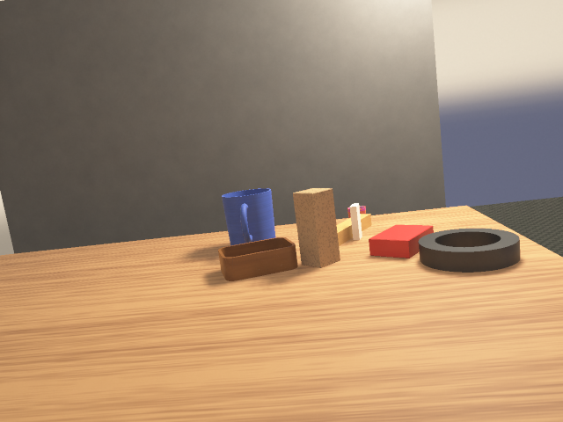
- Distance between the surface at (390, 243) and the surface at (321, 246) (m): 0.092 meters
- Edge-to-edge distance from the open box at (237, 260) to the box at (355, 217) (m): 0.119 meters
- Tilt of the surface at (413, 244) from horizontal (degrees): 90°
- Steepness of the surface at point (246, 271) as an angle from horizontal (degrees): 90°
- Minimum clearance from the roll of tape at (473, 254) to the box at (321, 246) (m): 0.105 meters
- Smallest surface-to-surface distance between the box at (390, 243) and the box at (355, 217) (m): 0.058 meters
